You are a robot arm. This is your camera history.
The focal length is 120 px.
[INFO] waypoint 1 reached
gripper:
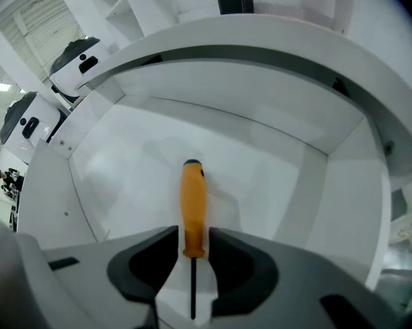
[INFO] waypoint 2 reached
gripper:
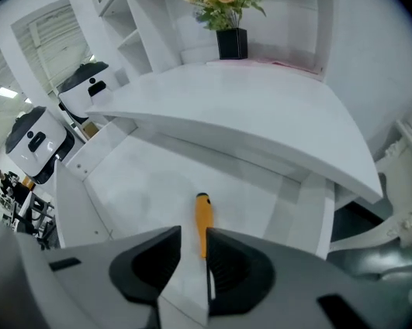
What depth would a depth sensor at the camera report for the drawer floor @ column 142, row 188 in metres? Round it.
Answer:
That's 0.24 m.
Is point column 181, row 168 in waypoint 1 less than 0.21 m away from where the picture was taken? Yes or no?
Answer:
yes
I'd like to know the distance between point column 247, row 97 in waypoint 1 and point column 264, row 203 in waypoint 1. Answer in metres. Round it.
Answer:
They're about 0.13 m apart.
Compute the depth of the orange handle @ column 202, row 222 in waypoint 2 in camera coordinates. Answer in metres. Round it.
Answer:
Somewhere near 0.16 m.
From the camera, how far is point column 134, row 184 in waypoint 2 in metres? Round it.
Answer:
I'd estimate 0.25 m.
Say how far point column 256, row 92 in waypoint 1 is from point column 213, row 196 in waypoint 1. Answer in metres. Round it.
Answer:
Looks like 0.14 m.
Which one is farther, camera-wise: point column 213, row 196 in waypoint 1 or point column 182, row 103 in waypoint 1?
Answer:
Point column 182, row 103 in waypoint 1 is deeper.
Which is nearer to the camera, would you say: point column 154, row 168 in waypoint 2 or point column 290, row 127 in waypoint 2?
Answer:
Looks like point column 290, row 127 in waypoint 2.
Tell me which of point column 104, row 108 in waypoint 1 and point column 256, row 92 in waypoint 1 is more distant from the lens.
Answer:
point column 104, row 108 in waypoint 1
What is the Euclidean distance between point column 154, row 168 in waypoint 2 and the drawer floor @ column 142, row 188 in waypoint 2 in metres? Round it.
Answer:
Roughly 0.06 m in a straight line.
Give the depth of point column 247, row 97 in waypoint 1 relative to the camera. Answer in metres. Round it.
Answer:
0.14 m, roughly.
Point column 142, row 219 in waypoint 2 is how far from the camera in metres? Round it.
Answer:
Looks like 0.19 m.
